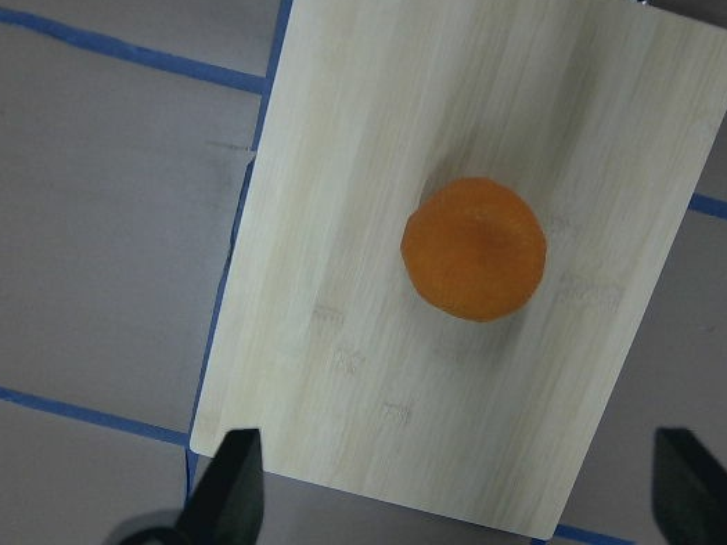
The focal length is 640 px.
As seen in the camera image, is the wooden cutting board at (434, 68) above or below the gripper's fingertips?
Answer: The wooden cutting board at (434, 68) appears above the gripper's fingertips in the camera image.
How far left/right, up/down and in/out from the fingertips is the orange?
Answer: 0.020 m to the right, 0.030 m up and 0.143 m forward, relative to the hand.
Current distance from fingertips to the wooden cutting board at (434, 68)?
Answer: The gap is 0.229 m.
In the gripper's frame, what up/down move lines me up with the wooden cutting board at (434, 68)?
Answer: The up/down move of the end effector in its own frame that lines it up with the wooden cutting board at (434, 68) is 0.115 m up.
